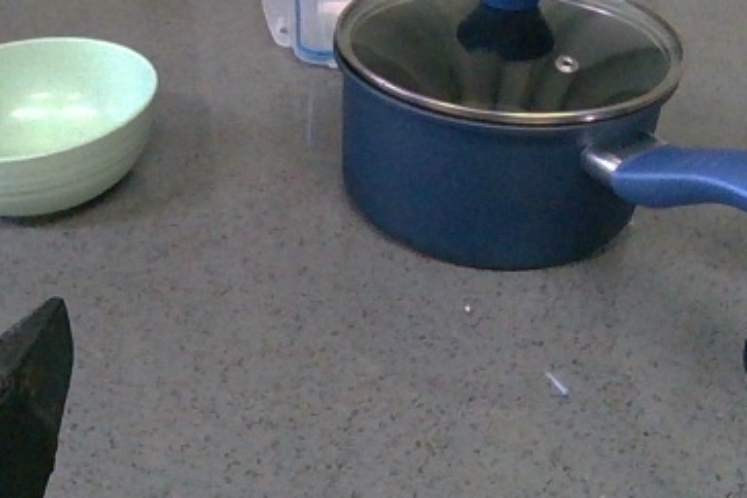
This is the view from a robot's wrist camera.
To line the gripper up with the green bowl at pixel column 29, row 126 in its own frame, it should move 18.5 centimeters to the left and 16.8 centimeters down.
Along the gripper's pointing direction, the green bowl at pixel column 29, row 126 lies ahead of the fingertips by 34.8 centimeters.
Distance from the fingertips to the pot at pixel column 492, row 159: 26.4 centimeters.
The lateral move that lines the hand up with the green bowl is 18.5 centimeters to the left.
